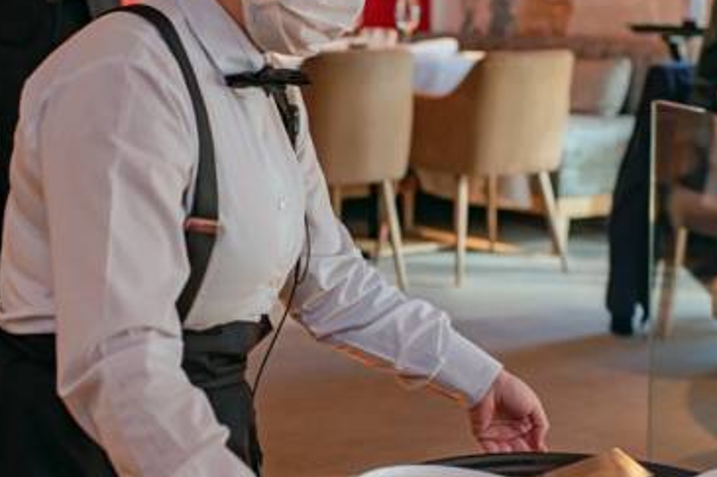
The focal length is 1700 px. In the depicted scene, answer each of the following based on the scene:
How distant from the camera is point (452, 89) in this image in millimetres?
7049

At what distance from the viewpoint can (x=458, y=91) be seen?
6670 millimetres

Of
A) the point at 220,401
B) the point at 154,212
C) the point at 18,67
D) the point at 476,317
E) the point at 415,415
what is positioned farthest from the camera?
the point at 476,317

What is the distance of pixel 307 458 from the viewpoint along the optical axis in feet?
13.4

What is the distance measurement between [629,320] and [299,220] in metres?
4.11

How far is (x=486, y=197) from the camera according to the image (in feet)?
25.2

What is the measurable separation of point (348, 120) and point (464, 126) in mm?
614

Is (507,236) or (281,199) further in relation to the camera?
(507,236)

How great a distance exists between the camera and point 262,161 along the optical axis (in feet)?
4.94

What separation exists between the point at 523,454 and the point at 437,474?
0.56 ft

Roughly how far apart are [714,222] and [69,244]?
1.94 meters

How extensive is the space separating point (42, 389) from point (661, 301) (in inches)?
87.9

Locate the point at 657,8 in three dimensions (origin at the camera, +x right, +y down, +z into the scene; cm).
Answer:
(147, -113, 837)

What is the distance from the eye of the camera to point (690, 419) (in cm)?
293

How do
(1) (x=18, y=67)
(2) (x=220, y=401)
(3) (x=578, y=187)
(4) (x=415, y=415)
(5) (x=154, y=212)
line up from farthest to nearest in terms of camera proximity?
(3) (x=578, y=187), (4) (x=415, y=415), (1) (x=18, y=67), (2) (x=220, y=401), (5) (x=154, y=212)

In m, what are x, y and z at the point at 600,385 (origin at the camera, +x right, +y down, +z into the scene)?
(0.70, 0.42, 4.89)

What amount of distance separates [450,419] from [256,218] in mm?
3134

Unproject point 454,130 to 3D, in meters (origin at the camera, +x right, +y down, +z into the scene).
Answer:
(0.38, -0.43, 6.70)

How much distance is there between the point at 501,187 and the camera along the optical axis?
7.75 metres

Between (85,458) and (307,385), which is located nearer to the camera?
(85,458)

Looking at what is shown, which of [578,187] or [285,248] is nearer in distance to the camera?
[285,248]

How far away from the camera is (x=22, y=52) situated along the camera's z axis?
3629mm

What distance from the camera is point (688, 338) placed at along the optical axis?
330 centimetres
